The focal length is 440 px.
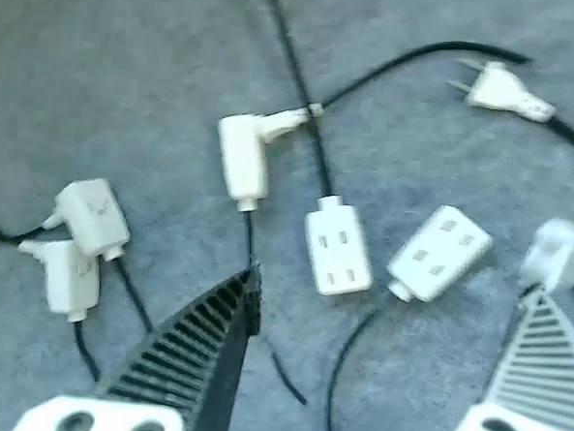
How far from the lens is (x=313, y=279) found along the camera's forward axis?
0.912ft

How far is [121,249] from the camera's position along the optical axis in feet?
1.023

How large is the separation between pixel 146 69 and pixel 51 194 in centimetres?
12.0

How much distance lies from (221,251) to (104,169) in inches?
4.41

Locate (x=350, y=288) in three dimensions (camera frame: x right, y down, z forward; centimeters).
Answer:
(3.7, 4.2, 25.4)

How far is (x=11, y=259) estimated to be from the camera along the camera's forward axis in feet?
1.118

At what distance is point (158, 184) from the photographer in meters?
0.312

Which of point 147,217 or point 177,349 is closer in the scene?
point 177,349

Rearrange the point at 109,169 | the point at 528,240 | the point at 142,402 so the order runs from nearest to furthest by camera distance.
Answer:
1. the point at 142,402
2. the point at 528,240
3. the point at 109,169

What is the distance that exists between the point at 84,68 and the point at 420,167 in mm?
257

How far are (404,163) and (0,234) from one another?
31.2 cm

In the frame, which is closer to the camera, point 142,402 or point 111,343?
point 142,402

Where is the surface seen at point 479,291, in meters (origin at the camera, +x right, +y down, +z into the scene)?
(0.110, 0.043, 0.253)

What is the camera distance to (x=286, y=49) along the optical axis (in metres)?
0.296

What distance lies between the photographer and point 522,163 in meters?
0.253

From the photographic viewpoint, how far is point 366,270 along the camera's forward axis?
0.834ft

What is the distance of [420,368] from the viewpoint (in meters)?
0.257

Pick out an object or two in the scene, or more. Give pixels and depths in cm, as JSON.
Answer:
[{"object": "angled white plug", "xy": [243, 160], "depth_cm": 27.2}]
